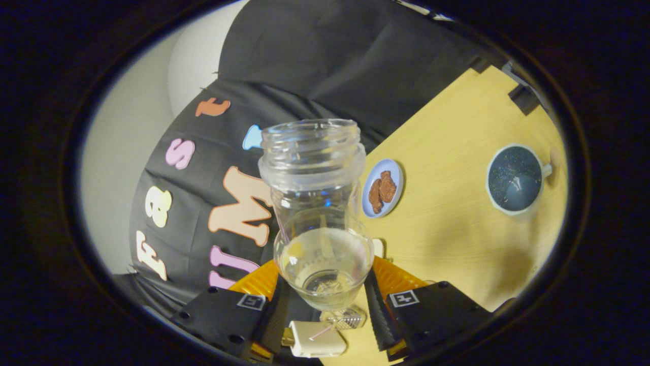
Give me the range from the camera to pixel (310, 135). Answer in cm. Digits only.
6.2
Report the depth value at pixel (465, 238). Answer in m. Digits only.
0.186
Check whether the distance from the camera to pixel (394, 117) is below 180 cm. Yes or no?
yes
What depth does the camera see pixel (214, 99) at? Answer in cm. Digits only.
81.1
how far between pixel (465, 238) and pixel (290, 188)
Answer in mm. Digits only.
274
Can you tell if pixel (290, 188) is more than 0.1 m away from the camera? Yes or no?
no
